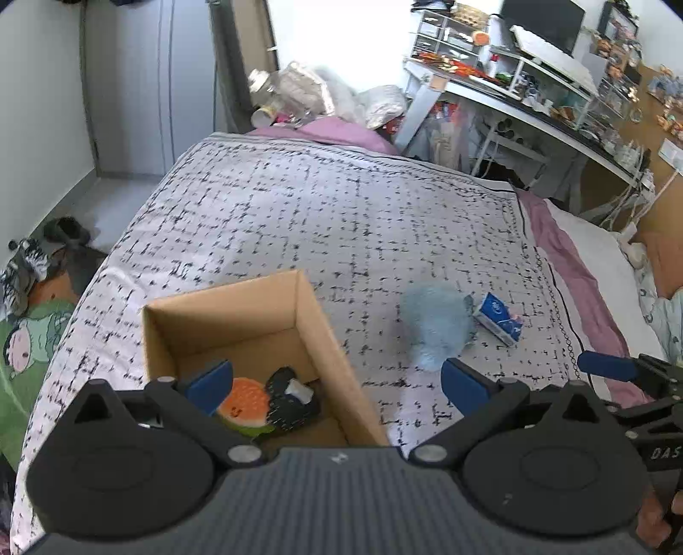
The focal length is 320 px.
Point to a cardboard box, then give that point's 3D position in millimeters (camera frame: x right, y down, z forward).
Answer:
[311, 316], at (-24, 29, 288)

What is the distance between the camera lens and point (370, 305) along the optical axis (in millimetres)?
396

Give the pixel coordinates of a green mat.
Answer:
(29, 324)

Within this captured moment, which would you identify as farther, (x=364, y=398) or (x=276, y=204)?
(x=276, y=204)

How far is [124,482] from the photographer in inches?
1.65

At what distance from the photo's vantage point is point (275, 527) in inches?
1.57

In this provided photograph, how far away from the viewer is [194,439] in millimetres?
63

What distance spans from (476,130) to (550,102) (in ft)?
1.08

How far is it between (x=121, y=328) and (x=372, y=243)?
372mm

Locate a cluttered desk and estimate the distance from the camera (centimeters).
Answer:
[533,102], 70.0 centimeters

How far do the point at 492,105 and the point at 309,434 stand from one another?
79.2cm

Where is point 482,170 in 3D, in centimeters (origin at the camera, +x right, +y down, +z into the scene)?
(57.7, -45.4, 112.2)

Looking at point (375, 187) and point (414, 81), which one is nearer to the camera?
point (375, 187)

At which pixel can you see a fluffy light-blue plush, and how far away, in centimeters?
(435,328), 30.6 centimeters

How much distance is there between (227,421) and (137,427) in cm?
21.6

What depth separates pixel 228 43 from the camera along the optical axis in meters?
0.61

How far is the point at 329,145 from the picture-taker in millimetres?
677

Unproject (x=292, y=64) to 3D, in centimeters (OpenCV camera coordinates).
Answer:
(-12.1, -58.6, 69.3)

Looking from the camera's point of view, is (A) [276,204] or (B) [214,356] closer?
(B) [214,356]

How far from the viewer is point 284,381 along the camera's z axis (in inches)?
11.18

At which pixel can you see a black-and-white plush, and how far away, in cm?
(290,401), 27.0 cm

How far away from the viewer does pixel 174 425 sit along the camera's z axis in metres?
0.07

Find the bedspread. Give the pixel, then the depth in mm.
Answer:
[341, 205], 542 mm
